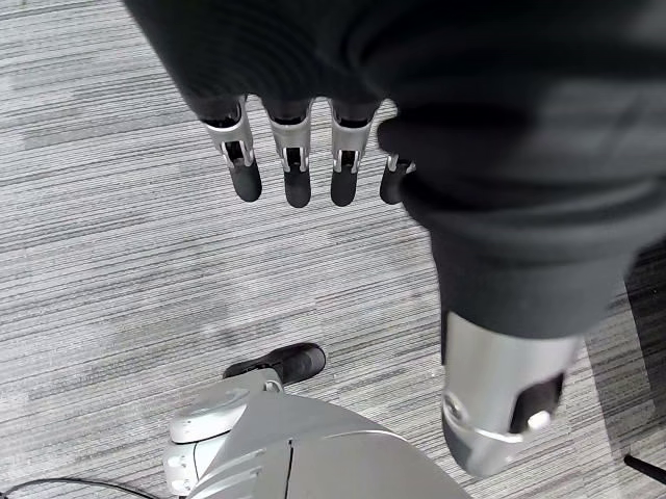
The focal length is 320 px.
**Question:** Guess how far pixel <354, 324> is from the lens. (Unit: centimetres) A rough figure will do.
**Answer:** 62 cm.

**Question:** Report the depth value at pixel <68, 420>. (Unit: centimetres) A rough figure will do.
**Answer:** 54 cm.

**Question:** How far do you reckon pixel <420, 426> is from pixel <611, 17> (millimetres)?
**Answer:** 685 mm.

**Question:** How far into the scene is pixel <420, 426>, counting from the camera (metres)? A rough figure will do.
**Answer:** 0.62 m.

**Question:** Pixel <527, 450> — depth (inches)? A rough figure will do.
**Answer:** 26 in.

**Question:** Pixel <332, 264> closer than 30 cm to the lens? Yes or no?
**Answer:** No.

